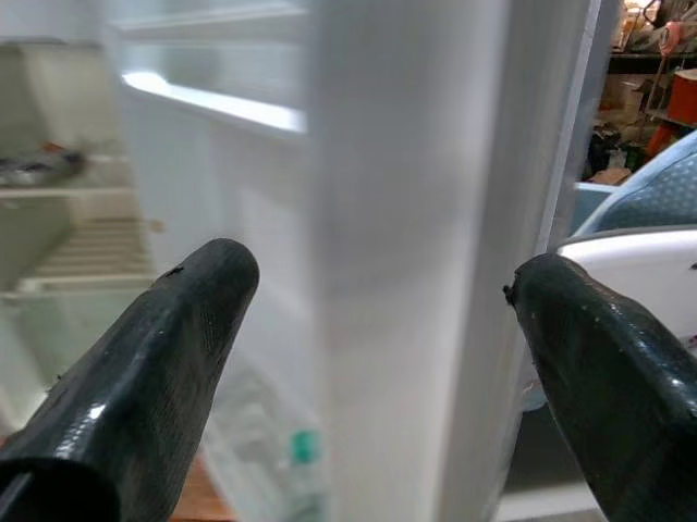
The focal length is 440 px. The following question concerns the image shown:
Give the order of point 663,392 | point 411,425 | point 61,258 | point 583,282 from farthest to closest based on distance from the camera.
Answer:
1. point 61,258
2. point 411,425
3. point 583,282
4. point 663,392

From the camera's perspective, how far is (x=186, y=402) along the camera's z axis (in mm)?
69

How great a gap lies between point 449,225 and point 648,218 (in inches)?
10.39

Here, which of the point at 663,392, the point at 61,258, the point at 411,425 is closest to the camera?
the point at 663,392

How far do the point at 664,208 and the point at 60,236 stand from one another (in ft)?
3.39

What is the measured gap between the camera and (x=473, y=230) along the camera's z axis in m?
0.21

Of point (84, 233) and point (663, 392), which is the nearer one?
point (663, 392)

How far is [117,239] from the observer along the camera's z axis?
2.983 ft

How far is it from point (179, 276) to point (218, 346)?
1.5 cm

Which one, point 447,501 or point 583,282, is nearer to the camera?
point 583,282

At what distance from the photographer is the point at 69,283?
79.9 centimetres

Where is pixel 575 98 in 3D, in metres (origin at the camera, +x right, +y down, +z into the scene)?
(0.096, -0.066, 0.186)

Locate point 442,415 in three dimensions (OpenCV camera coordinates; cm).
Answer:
(5.9, 10.1, 27.6)

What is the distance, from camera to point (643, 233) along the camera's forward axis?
315 millimetres

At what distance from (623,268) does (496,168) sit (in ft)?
0.62

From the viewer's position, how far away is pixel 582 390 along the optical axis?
0.08m

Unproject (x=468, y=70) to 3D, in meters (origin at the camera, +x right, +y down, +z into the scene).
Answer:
(0.049, -0.076, 0.180)

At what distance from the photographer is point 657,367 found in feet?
0.20

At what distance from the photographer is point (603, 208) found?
1.361ft

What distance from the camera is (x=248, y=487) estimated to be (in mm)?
551

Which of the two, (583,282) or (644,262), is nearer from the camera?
(583,282)

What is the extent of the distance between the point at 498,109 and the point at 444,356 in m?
0.14

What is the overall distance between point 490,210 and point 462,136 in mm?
39
